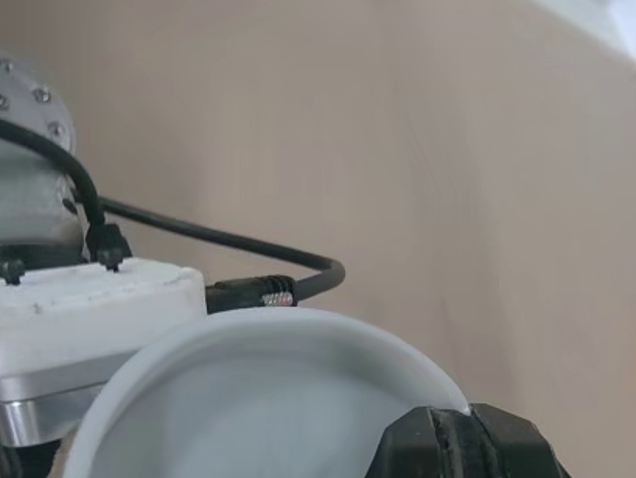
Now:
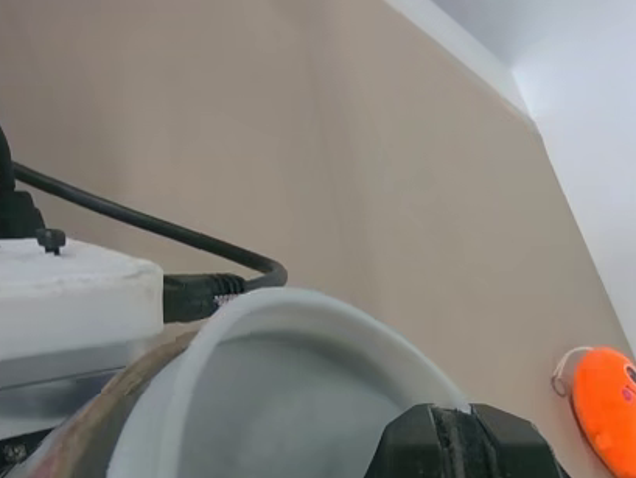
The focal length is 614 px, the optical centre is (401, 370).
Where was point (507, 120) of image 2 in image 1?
[605, 65]
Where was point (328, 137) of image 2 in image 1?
[408, 113]
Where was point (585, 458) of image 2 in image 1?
out of view
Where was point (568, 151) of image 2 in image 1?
out of view
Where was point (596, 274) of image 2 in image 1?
out of view
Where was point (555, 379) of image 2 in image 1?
out of view
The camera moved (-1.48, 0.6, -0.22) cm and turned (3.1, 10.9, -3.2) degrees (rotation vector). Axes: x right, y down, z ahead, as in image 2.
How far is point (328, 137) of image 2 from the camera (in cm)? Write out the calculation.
Same point in image 1: (408, 113)
Lens distortion: small
Without the rotation = (408, 113) rotated by (-3.1, -10.9, 3.2) degrees = (305, 146)
Parallax in x = 305 − 328 = -23 px
Pixels from centre = 305 − 401 = -96 px
Depth = (focal length × move right − pixels from centre × move ahead) ÷ parallax = (614 × (-1.48) − (-96) × (-0.22)) ÷ (-23) = (-908.72 − 21.12) ÷ (-23) = -929.84 ÷ (-23) = 40.4 cm
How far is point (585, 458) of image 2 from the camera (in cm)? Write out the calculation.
Same point in image 1: out of view, so can't triangulate
Depth by eye ≈ 44.0 cm
